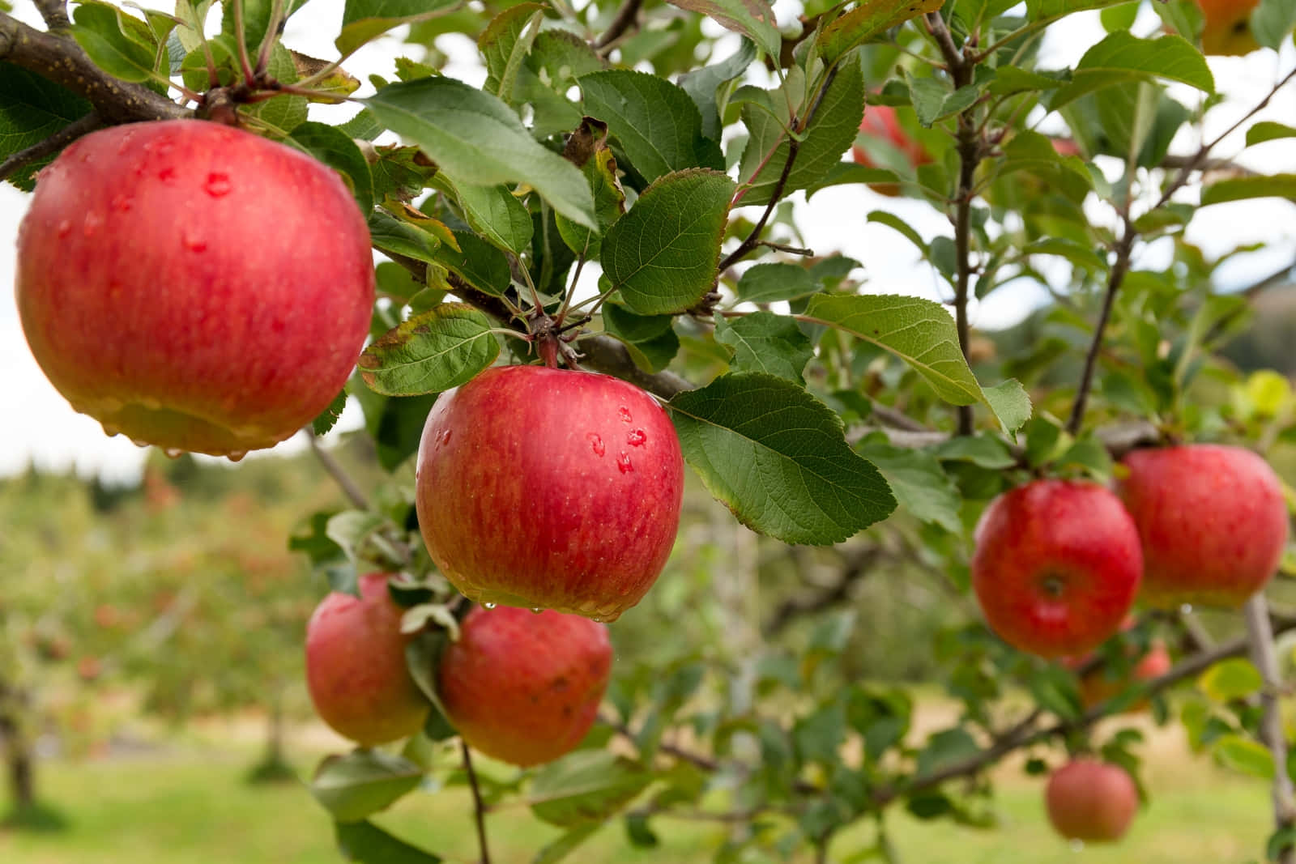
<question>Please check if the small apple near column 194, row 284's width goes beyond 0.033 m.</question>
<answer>Yes.</answer>
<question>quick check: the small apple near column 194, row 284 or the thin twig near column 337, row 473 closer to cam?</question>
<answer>The small apple.</answer>
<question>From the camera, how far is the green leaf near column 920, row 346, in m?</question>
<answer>Its depth is about 0.372 m.</answer>
